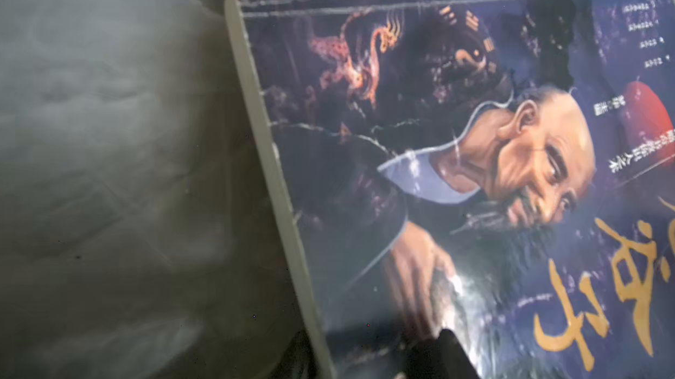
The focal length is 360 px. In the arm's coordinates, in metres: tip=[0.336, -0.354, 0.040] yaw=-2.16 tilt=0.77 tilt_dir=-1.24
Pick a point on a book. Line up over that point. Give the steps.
Book: pixel (489, 134)
Where the gripper would land: (380, 348)
Offset right in the image ≈ 0.035 m
Offset up in the image ≈ 0.055 m
Image right, in the arm's axes = (cos(yaw), sin(yaw)) = (cos(-2.16), sin(-2.16)) = (-0.556, -0.831)
Image up, in the arm's axes = (-sin(yaw), cos(yaw)) = (0.831, -0.556)
Move = offset right * image right + offset up * image up = 0.035 * (-0.556, -0.831) + 0.055 * (0.831, -0.556) = (0.026, -0.060) m
Target = tip + move = (0.336, -0.354) + (0.026, -0.060) = (0.362, -0.414) m
Distance to move = sqrt(0.026^2 + (-0.060)^2) = 0.065 m
Lined up before the move (within 0.02 m)? 0.065 >= 0.02, so no
